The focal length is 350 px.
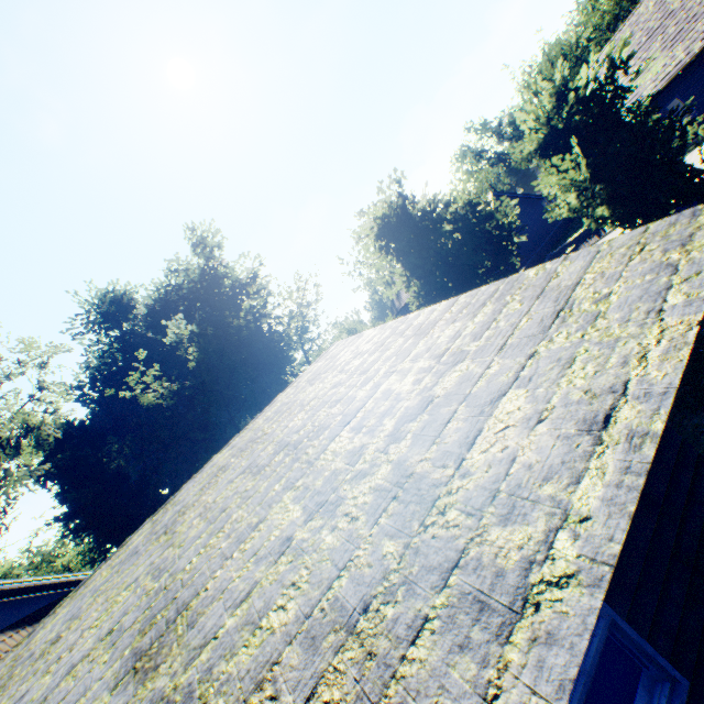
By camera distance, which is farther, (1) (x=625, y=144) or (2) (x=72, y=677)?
(1) (x=625, y=144)

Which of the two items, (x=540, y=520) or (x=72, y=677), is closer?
(x=540, y=520)

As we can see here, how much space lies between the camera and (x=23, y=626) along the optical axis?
10.1 meters

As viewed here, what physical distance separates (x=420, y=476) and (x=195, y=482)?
5990 millimetres

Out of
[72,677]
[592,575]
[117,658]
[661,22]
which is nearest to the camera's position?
[592,575]

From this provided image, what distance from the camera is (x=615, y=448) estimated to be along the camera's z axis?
1.71 metres

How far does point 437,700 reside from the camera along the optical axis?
4.45ft

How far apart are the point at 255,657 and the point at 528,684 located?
1683mm

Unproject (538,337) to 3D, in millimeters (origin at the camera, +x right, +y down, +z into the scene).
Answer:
(1583, -126, 2988)

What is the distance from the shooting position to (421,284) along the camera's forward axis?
41.5 ft

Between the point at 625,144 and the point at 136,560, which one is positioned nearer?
the point at 136,560

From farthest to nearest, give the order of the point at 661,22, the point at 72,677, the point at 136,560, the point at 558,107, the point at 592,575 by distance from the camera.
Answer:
the point at 661,22 → the point at 558,107 → the point at 136,560 → the point at 72,677 → the point at 592,575

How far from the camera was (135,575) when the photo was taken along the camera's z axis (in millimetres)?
4809

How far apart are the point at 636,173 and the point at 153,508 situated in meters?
41.3

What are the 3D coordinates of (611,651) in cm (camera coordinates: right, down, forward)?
(326, 378, 443)

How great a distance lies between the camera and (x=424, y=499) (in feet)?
7.55

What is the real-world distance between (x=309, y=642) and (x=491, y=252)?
42.9ft

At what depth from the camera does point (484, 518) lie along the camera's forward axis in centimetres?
188

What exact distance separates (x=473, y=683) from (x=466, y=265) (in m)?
12.6

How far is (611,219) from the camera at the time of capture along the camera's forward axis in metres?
8.49

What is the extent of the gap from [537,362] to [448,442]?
928mm

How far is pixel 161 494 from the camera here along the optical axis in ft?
118

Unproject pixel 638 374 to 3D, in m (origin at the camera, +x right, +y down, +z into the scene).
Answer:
(1.61, 0.13, 1.98)
